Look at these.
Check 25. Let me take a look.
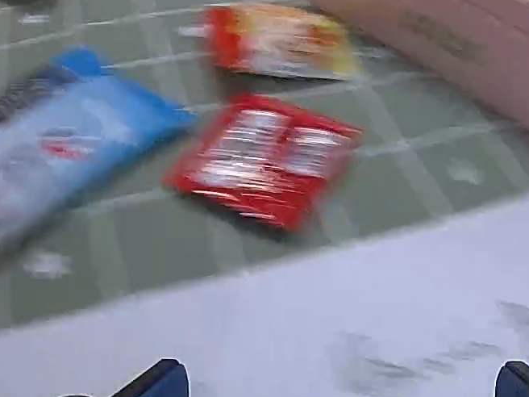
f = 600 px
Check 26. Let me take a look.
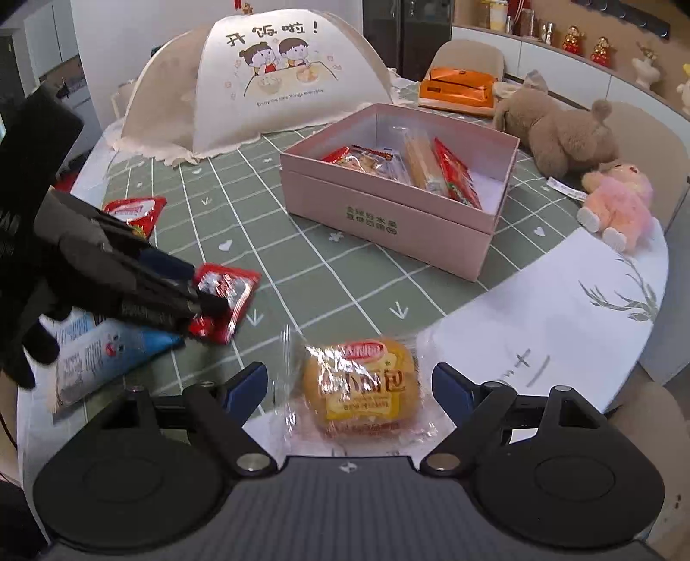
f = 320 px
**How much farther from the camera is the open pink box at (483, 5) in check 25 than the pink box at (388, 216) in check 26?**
0.047 metres

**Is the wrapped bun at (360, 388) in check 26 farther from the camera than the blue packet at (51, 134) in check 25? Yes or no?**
No

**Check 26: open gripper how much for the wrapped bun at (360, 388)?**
0.066 metres

